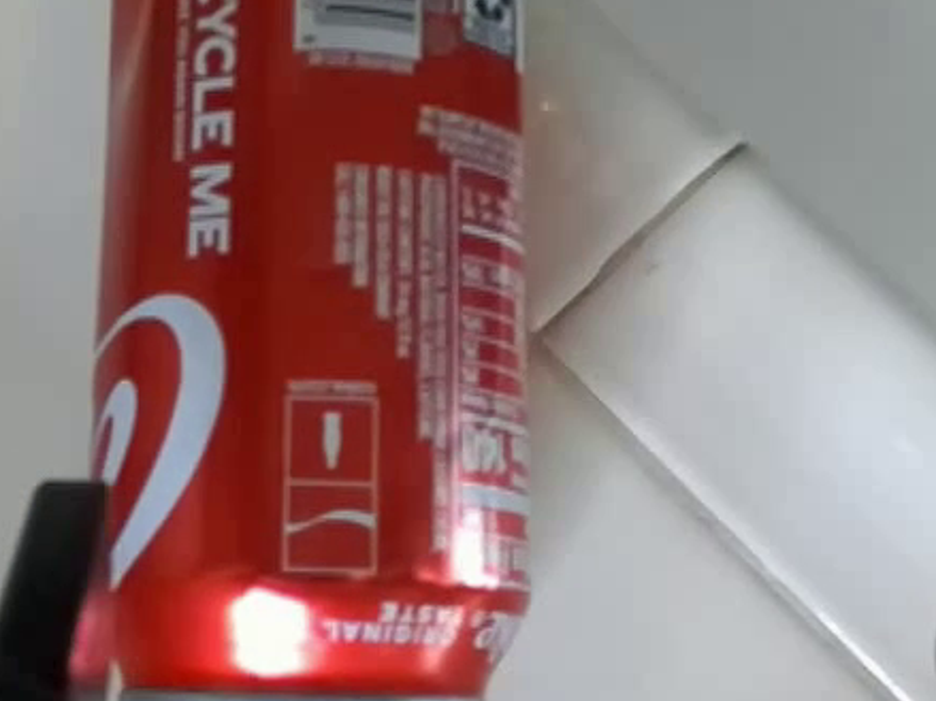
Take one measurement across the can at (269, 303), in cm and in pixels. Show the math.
Actual size ~ 6.2 cm
Edges: (98, 292), (525, 320)
Apparent size = sqrt((525 - 98)**2 + (320 - 292)**2) = 428 px
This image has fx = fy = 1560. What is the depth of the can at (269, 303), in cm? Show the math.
Depth = focal length * actual size / apparent size = 1560 * 6.2 / 428 = 22.6 cm
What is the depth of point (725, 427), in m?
0.263
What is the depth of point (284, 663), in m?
0.204
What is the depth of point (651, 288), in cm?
26.9
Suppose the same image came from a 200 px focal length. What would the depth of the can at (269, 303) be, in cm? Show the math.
Depth = focal length * actual size / apparent size = 200 * 6.2 / 428 = 2.9 cm
